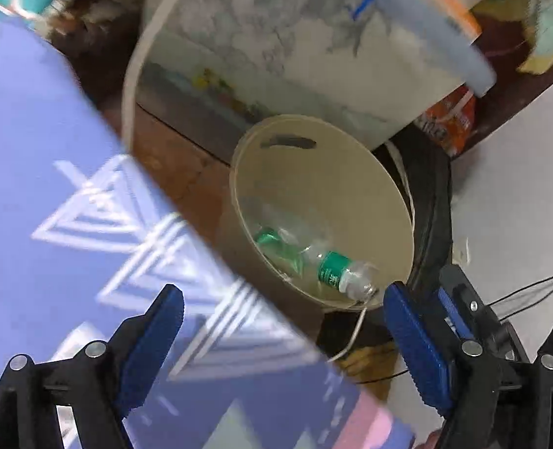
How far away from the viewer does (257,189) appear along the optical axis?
377mm

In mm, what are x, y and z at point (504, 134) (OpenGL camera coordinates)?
(797, 307, -796)

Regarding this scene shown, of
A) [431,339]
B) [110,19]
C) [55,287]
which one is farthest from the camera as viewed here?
[110,19]

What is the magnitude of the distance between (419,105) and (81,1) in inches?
21.16

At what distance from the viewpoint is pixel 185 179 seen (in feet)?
1.545

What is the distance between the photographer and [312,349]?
185 millimetres

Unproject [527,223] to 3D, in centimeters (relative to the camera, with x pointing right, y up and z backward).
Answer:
(66.8, -0.6, -59.5)

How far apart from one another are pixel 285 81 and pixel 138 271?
0.270m

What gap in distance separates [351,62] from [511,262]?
2.239 ft

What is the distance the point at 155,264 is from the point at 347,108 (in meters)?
0.277

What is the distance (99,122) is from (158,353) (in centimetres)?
20.1

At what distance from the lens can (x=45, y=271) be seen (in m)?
0.139

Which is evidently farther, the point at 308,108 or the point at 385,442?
the point at 308,108

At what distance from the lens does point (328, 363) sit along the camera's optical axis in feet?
0.606

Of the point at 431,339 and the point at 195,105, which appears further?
the point at 195,105

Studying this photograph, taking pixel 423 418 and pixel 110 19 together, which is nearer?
pixel 110 19

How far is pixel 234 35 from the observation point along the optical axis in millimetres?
296

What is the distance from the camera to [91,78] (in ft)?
1.165

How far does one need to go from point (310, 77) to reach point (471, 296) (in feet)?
0.905

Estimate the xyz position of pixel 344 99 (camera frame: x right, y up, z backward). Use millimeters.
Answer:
(79, 145, -323)

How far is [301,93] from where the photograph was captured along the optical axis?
1.090 feet

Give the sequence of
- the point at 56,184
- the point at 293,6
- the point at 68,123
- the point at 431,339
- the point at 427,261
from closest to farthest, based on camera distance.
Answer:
the point at 431,339, the point at 56,184, the point at 68,123, the point at 293,6, the point at 427,261

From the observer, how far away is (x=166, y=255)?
0.175 metres
